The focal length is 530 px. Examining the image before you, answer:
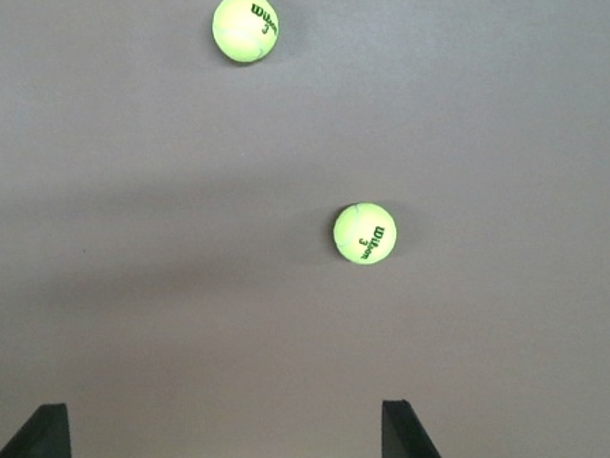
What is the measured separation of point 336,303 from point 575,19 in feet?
1.348

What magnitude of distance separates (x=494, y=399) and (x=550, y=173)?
29.1 centimetres

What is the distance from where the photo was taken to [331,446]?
2.299ft

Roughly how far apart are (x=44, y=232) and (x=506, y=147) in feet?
1.798

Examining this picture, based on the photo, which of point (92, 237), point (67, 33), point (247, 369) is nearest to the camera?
point (67, 33)

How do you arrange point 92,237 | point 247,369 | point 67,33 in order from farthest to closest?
point 247,369 → point 92,237 → point 67,33

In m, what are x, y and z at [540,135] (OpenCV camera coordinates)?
(0.265, -0.106, 0.617)

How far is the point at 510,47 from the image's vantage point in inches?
23.32

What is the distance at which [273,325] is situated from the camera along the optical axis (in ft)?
2.151

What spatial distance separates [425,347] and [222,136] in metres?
0.358

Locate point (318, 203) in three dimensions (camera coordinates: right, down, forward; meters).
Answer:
(0.015, -0.030, 0.622)

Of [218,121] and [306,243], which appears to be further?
[306,243]

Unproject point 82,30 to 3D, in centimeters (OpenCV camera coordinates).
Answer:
(-24.5, -21.8, 56.0)

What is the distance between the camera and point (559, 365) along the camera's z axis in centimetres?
68.8

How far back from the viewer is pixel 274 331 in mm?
658

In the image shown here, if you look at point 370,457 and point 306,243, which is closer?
point 306,243

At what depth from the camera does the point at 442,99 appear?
60.2cm

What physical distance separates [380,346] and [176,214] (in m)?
0.298

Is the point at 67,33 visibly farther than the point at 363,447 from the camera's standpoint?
No

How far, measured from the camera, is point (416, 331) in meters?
0.668

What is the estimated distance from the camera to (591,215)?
25.35 inches

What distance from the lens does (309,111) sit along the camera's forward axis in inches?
23.47

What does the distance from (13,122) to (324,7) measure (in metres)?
0.374
